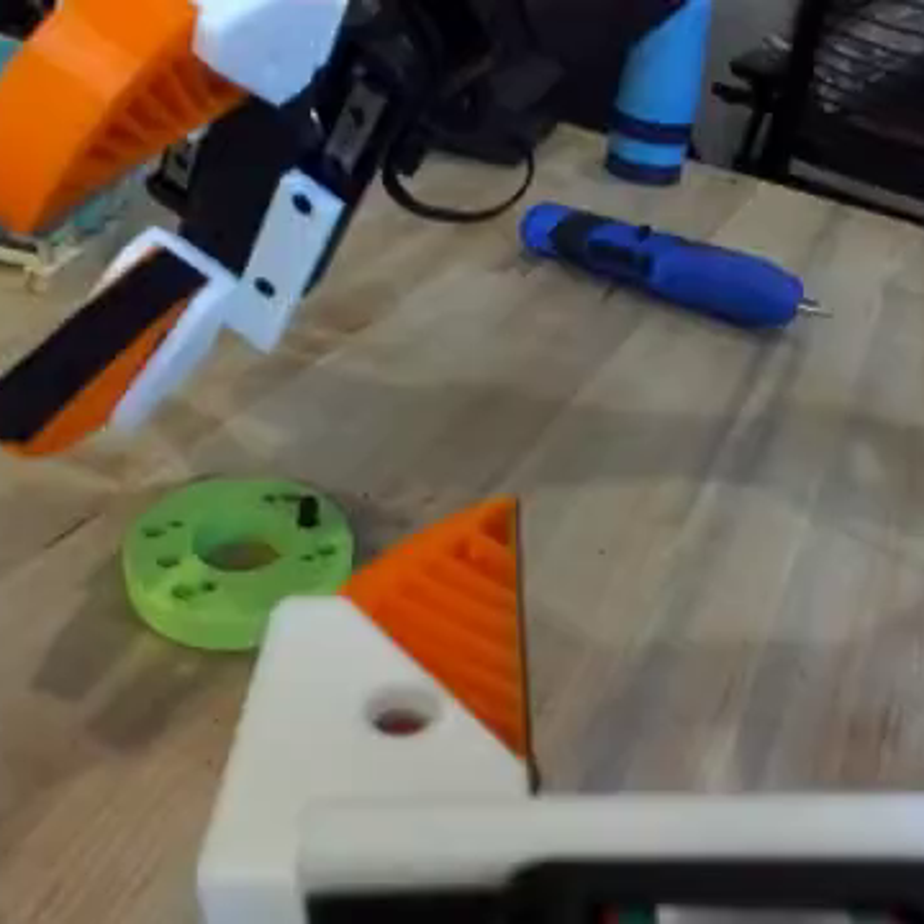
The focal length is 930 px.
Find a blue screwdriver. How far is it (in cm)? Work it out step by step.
Pixel: (732, 286)
Opposite edges: (521, 230), (824, 311)
Size in the image = √((824 − 521)² + (311 − 230)²) = 314 px
Physical size ≈ 23.6 cm
Distance = focal length × physical size ÷ size in the image = 930 × 23.6 ÷ 314 = 69.9 cm
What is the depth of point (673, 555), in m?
0.450
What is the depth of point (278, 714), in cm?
10.7
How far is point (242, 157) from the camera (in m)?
0.297
